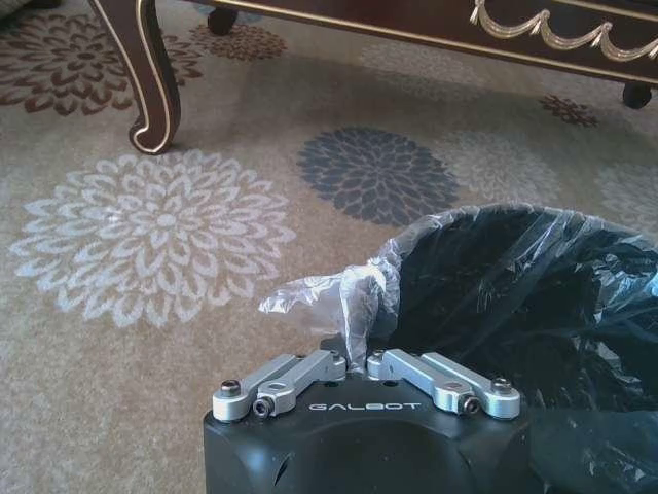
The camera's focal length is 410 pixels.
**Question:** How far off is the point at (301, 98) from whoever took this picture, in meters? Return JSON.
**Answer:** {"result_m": 1.121}

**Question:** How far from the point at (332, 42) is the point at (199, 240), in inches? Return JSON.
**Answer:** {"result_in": 41.7}

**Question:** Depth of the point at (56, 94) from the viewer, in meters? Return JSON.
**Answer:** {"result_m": 0.930}

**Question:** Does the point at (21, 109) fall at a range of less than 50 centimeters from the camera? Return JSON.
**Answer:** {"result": false}

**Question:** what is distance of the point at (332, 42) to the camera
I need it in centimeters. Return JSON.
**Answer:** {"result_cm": 143.9}

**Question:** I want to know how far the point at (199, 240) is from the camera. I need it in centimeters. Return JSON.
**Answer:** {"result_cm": 70.7}

